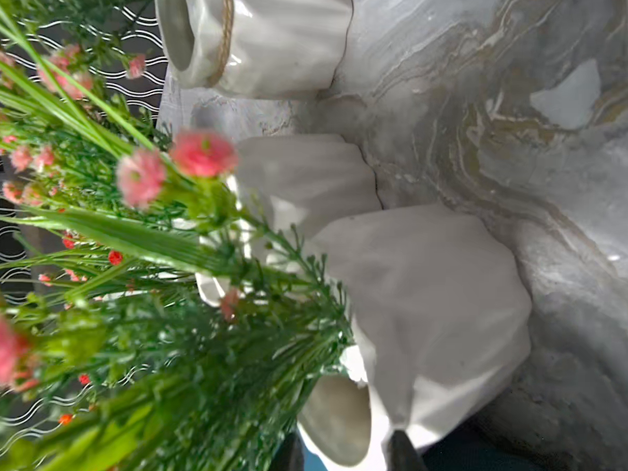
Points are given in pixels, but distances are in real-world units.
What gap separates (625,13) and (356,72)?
0.398ft

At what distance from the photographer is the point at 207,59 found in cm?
18.0

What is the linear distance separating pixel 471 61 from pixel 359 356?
0.12 m

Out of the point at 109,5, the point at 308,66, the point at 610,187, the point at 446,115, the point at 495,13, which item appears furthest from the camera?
the point at 308,66

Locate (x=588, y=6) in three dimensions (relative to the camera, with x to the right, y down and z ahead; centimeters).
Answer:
(8.4, -6.5, 10.2)

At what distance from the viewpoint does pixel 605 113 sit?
101 mm

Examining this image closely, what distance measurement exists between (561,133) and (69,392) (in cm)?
16.3

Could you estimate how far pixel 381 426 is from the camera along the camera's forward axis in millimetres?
97

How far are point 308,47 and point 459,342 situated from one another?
0.511ft

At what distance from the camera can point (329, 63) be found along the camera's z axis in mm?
203

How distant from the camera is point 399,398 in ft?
0.32

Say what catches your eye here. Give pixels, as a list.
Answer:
- pink-blossomed pot [430, 300]

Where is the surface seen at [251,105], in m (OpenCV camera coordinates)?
(-0.051, -0.103, 0.312)

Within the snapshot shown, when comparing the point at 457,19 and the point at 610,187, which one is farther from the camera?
the point at 457,19

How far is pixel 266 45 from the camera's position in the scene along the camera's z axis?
17.9 cm

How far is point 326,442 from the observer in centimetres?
12.8

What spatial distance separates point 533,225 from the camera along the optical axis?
12.3cm

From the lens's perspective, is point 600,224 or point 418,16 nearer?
point 600,224
